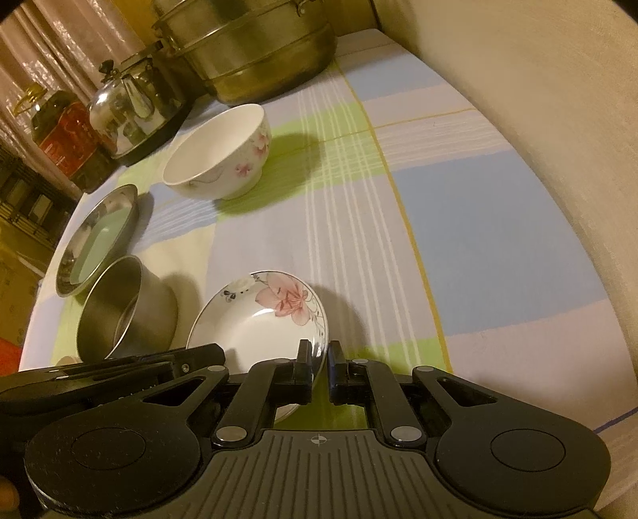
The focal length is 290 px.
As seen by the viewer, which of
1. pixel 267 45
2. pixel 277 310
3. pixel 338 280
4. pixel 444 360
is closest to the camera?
pixel 444 360

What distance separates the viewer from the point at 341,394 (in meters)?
0.09

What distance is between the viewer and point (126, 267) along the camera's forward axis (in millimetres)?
252

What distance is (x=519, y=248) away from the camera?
0.17 metres

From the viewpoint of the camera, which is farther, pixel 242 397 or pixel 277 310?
pixel 277 310

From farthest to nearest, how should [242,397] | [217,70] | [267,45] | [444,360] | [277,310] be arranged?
[217,70]
[267,45]
[277,310]
[444,360]
[242,397]

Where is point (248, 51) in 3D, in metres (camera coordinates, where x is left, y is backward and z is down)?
(0.099, -0.331, -0.323)

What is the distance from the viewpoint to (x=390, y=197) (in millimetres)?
225

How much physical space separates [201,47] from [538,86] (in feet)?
1.43

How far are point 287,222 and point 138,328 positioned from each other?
0.496ft

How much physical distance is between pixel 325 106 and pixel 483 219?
26.0 centimetres

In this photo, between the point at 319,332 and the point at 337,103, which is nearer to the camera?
the point at 319,332

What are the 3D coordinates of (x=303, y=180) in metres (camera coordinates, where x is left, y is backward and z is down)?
(0.013, -0.274, -0.091)

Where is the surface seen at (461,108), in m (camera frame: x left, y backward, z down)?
(-0.153, -0.254, -0.178)

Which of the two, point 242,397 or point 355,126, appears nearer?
point 242,397

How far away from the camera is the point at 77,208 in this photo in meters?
0.59

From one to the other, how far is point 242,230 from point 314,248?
0.272ft

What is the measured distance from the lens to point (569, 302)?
5.28 inches

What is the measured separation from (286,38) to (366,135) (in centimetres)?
22.6

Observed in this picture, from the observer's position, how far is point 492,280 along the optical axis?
16.3 cm

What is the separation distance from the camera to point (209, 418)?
0.228 ft

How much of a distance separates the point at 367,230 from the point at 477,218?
0.08 m

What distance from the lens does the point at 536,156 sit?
185 mm
